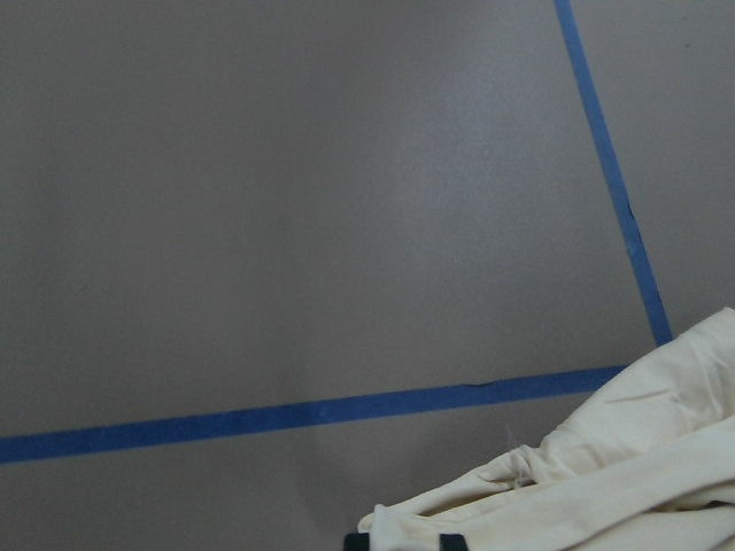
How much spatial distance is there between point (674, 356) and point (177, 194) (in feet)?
0.793

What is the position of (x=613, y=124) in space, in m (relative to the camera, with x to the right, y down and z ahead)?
(0.136, -0.085, 0.295)

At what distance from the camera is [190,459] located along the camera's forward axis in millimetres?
220

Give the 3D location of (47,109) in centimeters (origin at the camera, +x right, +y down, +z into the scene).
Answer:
(-15.8, -8.4, 26.3)

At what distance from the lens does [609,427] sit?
22.8cm

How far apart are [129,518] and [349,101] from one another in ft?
0.718

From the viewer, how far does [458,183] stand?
10.78 inches

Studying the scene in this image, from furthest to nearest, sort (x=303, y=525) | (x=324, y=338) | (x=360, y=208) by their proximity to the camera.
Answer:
(x=360, y=208) → (x=324, y=338) → (x=303, y=525)

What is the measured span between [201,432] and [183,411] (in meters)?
0.012

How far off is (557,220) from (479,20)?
129 mm

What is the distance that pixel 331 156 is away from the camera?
0.271 meters

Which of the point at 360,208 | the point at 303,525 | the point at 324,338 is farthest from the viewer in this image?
the point at 360,208

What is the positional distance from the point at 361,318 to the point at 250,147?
10.3 cm

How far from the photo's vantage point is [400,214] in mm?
265

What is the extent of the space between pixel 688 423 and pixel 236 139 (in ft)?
0.808

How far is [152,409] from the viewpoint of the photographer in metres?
0.225

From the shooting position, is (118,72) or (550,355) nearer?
(550,355)

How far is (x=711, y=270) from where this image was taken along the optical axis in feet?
0.897

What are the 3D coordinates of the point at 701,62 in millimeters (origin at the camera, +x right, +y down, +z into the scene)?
(198, -129, 316)

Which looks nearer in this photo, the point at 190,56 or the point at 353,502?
the point at 353,502

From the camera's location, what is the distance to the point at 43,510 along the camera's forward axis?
0.209 m

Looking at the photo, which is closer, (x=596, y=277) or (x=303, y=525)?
(x=303, y=525)

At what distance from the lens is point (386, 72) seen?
11.42 inches
